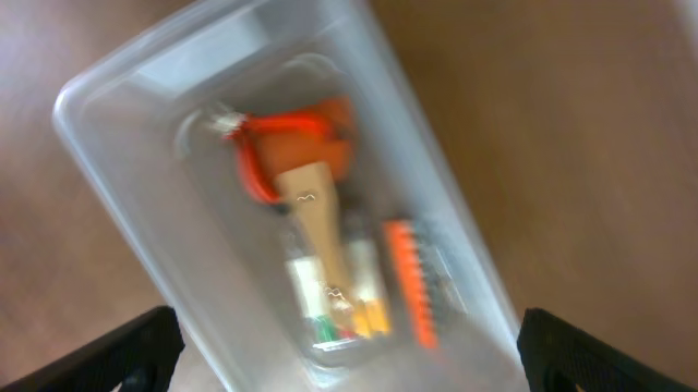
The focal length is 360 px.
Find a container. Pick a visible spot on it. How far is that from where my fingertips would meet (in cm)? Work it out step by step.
Where the fingertips would meet: pixel (345, 324), depth ≈ 9.5 cm
Container: pixel (263, 56), depth ≈ 30.6 cm
Ahead = object depth - fingertip depth = 30.6 - 9.5 = 21.1 cm
Right of the fingertips ≈ -7.1 cm
Down from the fingertips ≈ -15.5 cm
Total distance = √(ahead² + right² + down²) = √(21.1² + (-7.1)² + (-15.5)²) = 27.1 cm
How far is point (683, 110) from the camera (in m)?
0.337
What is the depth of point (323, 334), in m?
0.307
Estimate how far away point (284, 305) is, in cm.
33.2
